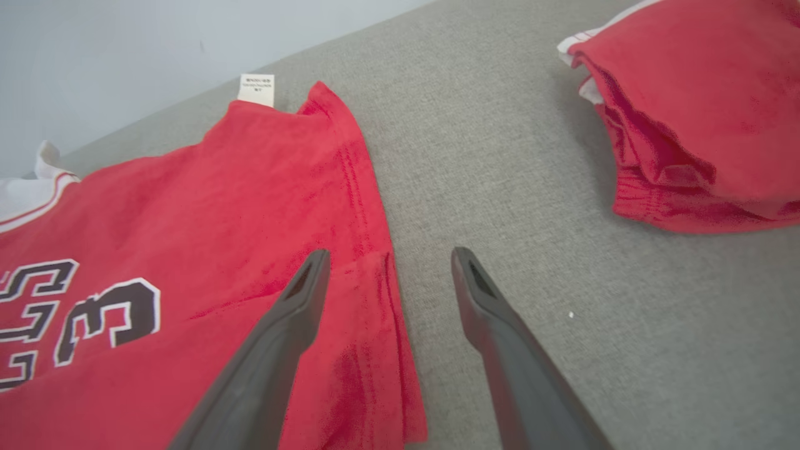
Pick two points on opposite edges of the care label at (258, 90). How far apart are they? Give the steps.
Real span ≈ 2.5 cm
Endpoints: (239, 89), (273, 91)
Apparent span = √((273 - 239)² + (91 - 89)²) = 34 px
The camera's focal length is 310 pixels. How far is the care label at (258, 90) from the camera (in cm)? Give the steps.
Distance from the camera = focal length · real span / apparent span = 310 · 2.5 / 34 = 22.8 cm
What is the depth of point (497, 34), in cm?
25.9
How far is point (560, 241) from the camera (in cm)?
16.0
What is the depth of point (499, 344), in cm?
7.4
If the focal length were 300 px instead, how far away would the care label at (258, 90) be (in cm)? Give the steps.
Distance from the camera = focal length · real span / apparent span = 300 · 2.5 / 34 = 22.1 cm
